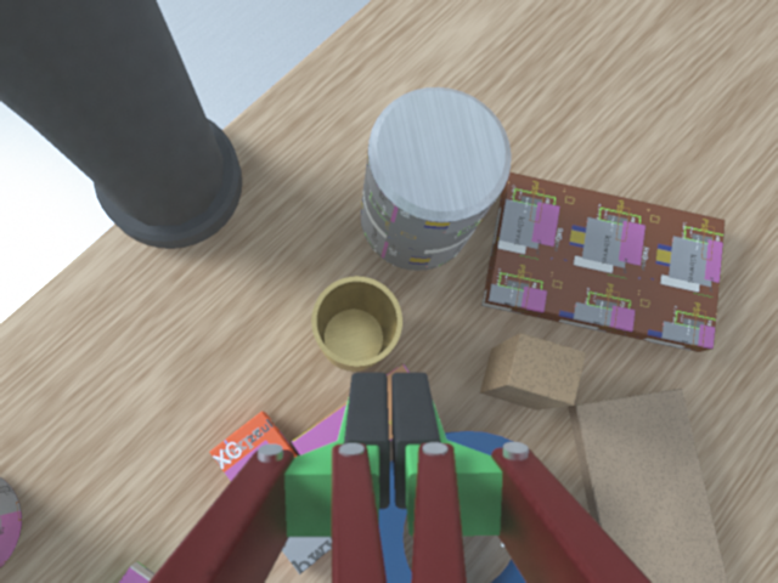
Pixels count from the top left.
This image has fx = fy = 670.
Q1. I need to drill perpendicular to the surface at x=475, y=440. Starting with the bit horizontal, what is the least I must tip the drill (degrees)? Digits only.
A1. 90

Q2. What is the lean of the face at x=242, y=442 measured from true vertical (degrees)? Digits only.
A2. 90

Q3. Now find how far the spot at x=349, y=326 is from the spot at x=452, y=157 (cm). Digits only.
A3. 13.7

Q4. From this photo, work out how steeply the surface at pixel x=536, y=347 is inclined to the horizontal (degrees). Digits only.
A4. 0

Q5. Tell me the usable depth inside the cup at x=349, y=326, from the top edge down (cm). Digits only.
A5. 6.5

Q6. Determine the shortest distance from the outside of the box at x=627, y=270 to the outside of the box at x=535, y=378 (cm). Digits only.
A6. 2.7

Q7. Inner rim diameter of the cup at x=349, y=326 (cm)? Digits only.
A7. 4.4

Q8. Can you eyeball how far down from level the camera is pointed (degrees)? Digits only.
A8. 77

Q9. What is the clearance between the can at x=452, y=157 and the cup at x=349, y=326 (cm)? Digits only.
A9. 2.9

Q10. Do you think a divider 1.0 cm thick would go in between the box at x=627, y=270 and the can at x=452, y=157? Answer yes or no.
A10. yes

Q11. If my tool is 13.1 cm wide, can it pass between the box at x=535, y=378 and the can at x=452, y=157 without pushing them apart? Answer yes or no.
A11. no

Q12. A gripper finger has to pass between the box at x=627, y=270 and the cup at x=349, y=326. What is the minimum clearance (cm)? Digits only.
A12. 6.4

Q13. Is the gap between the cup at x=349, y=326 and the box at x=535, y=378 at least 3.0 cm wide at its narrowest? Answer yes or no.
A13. yes

